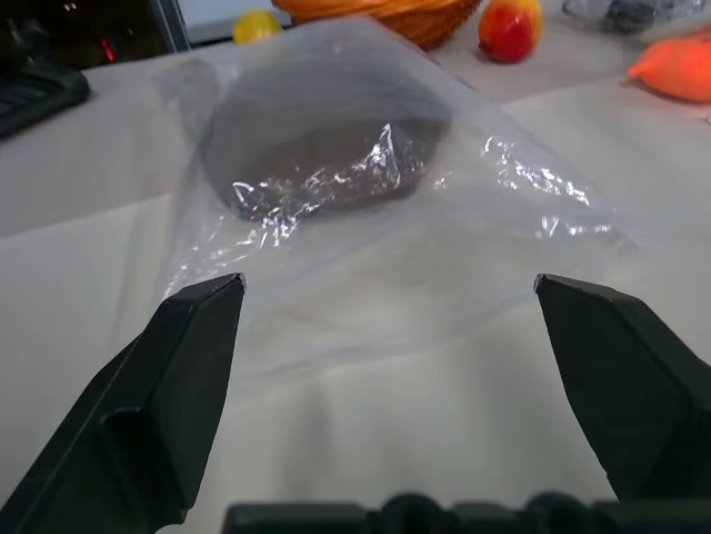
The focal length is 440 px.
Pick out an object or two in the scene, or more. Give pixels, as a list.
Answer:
- cap (317, 139)

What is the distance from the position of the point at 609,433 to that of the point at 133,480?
0.252 ft

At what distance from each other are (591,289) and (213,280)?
77mm

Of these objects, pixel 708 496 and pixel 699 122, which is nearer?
pixel 708 496

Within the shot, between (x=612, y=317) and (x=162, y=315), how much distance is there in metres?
0.076

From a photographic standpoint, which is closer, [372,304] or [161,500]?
[161,500]

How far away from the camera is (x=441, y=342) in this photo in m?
0.212

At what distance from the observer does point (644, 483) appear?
6.7 centimetres

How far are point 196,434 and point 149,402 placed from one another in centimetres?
1.5

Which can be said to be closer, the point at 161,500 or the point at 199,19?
the point at 161,500

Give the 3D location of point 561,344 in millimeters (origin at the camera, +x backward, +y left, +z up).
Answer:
(-93, -44, -16)

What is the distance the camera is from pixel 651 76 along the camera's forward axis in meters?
0.384

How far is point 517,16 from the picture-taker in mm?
438

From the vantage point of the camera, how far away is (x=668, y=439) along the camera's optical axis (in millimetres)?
62

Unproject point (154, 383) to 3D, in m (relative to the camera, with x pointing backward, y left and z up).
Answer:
(-0.061, 0.028, -0.016)

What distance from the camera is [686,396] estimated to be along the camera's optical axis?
0.060 m

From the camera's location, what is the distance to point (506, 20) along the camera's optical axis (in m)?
0.444

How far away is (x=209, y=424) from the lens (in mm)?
77
